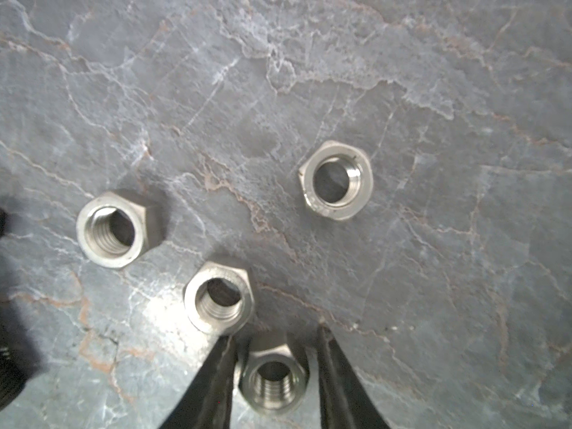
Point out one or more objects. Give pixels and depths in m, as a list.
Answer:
- silver nut (274,375): 0.094 m

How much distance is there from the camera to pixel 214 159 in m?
0.084

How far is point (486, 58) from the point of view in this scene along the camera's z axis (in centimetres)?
8.7

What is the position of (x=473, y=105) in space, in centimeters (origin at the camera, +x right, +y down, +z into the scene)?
(6.6, -3.6, 8.9)

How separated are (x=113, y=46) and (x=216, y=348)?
102 millimetres

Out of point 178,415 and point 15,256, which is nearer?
point 178,415

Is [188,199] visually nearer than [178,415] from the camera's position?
No

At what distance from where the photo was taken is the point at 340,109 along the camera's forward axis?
0.086m

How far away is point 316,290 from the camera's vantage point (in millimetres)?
93

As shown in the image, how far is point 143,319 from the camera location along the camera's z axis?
9.0cm

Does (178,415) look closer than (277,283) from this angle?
Yes

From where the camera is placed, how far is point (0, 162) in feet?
0.260

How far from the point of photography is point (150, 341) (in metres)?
0.091

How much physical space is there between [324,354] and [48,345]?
0.105 metres

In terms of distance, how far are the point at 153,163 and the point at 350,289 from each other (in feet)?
0.276

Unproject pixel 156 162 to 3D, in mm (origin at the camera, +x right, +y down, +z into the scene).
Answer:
(-46, -17, 83)

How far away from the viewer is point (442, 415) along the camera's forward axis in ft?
0.337

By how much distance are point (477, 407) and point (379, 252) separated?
0.072 m
